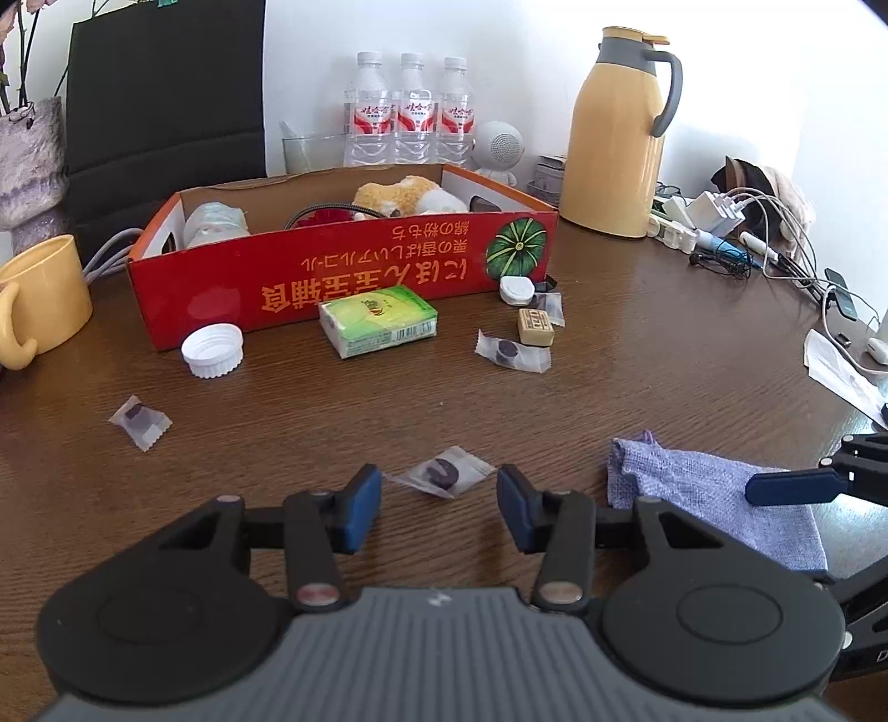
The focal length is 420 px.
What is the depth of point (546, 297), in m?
0.32
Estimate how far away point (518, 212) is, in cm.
30.5
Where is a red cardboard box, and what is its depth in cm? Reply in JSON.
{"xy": [354, 273], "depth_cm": 28.0}
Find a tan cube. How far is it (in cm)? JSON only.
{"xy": [535, 325], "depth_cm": 28.1}
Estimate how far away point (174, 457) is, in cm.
17.8
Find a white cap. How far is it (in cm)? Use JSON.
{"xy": [211, 349], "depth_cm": 22.7}
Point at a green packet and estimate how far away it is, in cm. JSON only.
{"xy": [378, 320], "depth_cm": 25.4}
